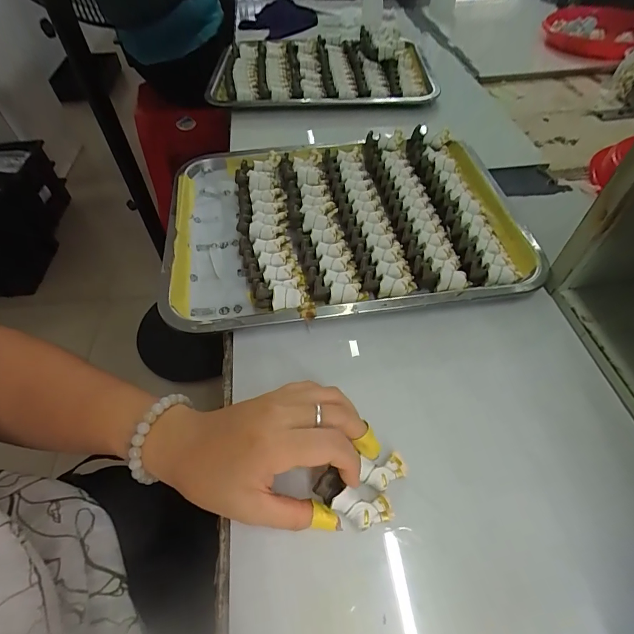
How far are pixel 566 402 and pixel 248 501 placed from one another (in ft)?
0.784

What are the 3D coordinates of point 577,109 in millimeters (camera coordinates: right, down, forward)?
(396, -315, 574)

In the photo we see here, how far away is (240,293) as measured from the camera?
13.99 inches

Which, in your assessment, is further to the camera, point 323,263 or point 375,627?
point 323,263

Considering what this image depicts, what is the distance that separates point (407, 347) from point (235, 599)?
8.15 inches

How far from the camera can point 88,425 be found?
27.0 centimetres

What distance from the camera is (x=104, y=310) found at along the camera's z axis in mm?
1723

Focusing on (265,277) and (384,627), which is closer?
(384,627)

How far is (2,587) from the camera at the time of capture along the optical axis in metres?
0.167

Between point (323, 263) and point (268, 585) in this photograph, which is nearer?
point (268, 585)

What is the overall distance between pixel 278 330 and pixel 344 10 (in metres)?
0.934

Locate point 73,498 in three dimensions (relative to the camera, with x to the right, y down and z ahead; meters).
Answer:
(-0.179, 0.133, 0.277)

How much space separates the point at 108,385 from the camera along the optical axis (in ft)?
0.910

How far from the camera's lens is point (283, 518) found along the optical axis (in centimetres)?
22.2

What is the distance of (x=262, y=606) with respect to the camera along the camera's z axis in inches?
8.67

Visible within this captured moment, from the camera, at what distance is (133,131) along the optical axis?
131.5cm

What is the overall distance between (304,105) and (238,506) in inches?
21.83

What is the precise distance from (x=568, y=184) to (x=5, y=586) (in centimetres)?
58.5

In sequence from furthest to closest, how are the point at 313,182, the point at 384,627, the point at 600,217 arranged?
the point at 313,182 → the point at 600,217 → the point at 384,627

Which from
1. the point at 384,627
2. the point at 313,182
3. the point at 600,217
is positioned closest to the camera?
the point at 384,627

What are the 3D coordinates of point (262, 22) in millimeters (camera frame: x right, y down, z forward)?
(-124, -663, 852)

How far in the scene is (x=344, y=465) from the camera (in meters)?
0.213

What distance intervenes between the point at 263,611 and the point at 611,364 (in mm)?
300
